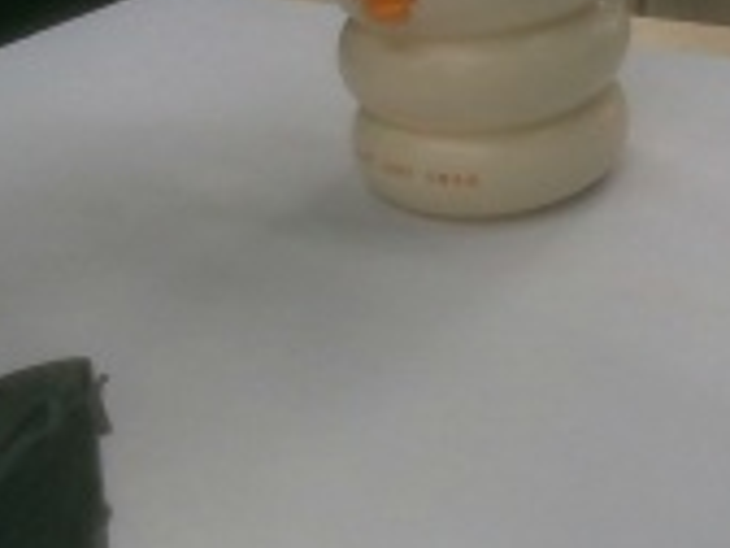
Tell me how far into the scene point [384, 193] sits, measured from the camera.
Its depth is about 34.9 centimeters.

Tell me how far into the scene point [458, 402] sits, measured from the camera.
Its depth is about 25.5 centimeters.

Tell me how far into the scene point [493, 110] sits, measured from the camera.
Its depth is about 31.2 centimeters.

